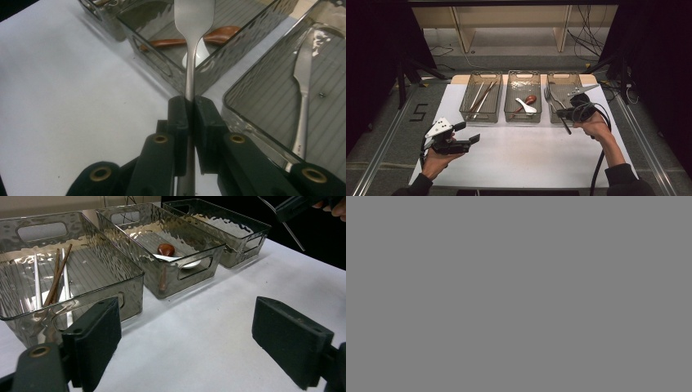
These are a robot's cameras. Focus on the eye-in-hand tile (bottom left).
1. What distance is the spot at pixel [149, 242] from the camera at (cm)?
46.2 centimeters
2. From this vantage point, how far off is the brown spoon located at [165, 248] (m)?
0.411 meters
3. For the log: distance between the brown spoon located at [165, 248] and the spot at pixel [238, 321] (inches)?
8.9 inches
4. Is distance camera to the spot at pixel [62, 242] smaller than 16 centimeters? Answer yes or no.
no
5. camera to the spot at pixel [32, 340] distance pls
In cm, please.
18.8 centimeters
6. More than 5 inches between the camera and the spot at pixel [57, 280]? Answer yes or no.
yes
